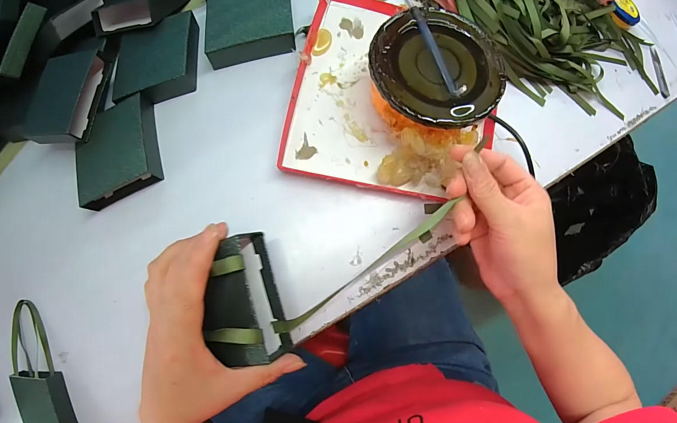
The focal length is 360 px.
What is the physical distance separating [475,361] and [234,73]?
1.550ft

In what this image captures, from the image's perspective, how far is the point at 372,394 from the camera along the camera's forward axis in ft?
1.099

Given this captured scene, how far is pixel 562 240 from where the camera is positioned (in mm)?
872

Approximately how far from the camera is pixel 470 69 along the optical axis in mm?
274

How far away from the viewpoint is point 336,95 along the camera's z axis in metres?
0.338

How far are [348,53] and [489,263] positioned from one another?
0.806ft

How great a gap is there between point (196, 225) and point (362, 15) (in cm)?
27.4

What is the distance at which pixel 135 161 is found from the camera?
0.296m

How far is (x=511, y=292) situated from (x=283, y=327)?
179 mm

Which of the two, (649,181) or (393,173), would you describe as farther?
(649,181)

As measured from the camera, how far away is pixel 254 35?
31.9 centimetres

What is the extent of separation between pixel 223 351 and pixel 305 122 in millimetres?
215

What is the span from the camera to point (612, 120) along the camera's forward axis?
356 mm

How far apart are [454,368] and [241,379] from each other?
0.295m

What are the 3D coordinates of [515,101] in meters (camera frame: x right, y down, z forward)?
(0.192, -0.129, 0.348)

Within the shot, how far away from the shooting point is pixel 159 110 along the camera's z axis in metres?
0.346

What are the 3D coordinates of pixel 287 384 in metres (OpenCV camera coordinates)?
(-0.073, 0.222, 0.423)

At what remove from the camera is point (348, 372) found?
42.4 centimetres

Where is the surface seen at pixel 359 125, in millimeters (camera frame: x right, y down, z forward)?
(18, -82, 336)
